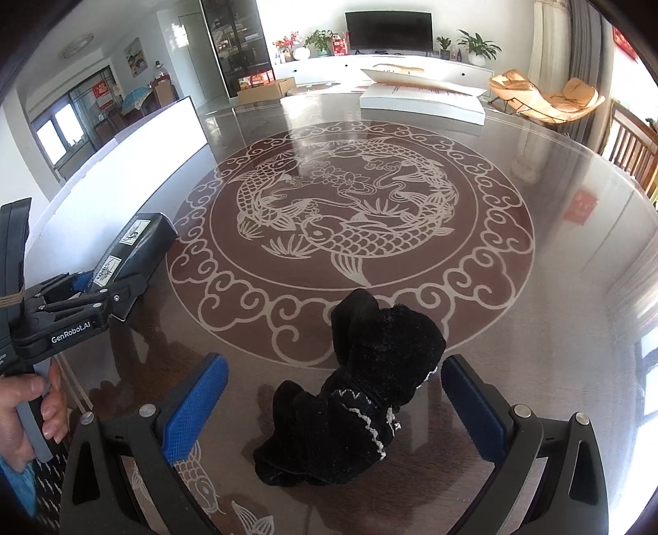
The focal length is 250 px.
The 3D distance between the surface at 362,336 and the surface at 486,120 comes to 43.5 centimetres.
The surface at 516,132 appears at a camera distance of 27.9 centimetres.
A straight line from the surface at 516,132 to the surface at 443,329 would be 39.1 centimetres long.
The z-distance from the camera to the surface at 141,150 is 24.4 centimetres.
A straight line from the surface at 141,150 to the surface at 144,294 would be 23.2 centimetres long.
